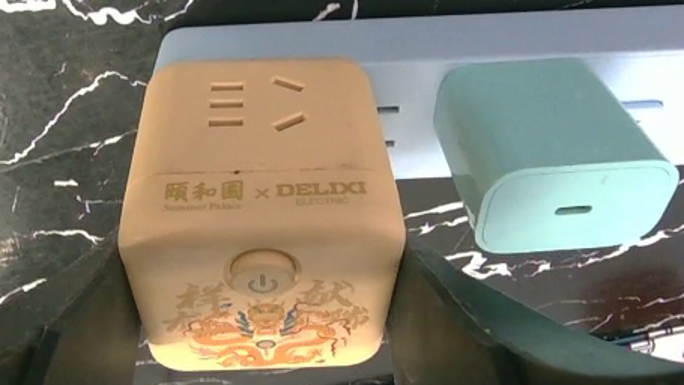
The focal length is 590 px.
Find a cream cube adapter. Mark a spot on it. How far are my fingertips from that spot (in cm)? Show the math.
Where the fingertips would meet: at (263, 230), depth ≈ 14.9 cm
Cream cube adapter: at (262, 230), depth ≈ 11.0 cm
Ahead = object depth − fingertip depth = 11.0 − 14.9 = -3.9 cm
Right of the fingertips ≈ 0.0 cm
Down from the fingertips ≈ -0.5 cm
Straight-line distance = √(ahead² + right² + down²) = √((-3.9)² + 0.0² + (-0.5)²) = 3.9 cm
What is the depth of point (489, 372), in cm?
6.6
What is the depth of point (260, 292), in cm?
11.9
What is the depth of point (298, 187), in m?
0.117
